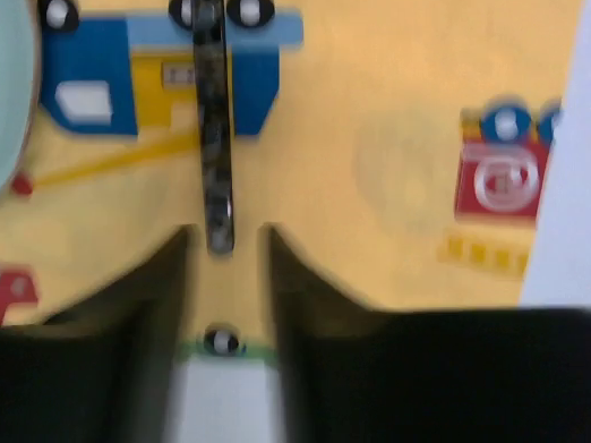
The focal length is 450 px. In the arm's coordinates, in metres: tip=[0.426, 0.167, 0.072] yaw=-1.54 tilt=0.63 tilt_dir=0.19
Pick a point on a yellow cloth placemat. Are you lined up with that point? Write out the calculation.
Yellow cloth placemat: pixel (430, 20)
Going straight down, the gripper lands at: (244, 190)
Gap right in the picture: about 0.071 m
Gap up in the picture: about 0.069 m
Picture right, in the arm's axes = (cos(yaw), sin(yaw)) = (cos(-1.54), sin(-1.54)) = (0.031, -1.000)
Picture up, in the arm's axes = (-sin(yaw), cos(yaw)) = (1.000, 0.031)
Move = gap right * picture right + gap up * picture up = 0.071 * (0.031, -1.000) + 0.069 * (1.000, 0.031) = (0.071, -0.069) m
Goal = tip + move = (0.426, 0.167) + (0.071, -0.069) = (0.497, 0.098) m
Distance to move = sqrt(0.071^2 + (-0.069)^2) = 0.099 m
Lined up (within 0.02 m)? 0.099 >= 0.02, so no
